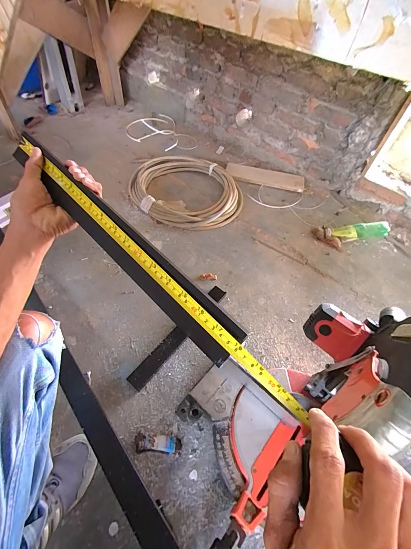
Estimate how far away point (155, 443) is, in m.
0.59
